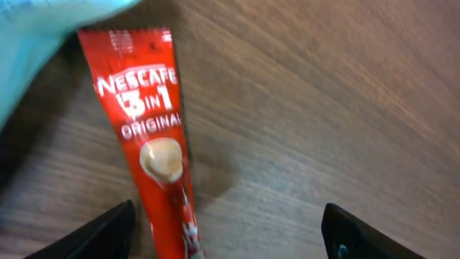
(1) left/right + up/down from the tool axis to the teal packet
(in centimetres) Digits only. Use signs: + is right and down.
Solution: [-5.8, -7.1]
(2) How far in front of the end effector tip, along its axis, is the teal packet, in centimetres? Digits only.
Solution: 0.6
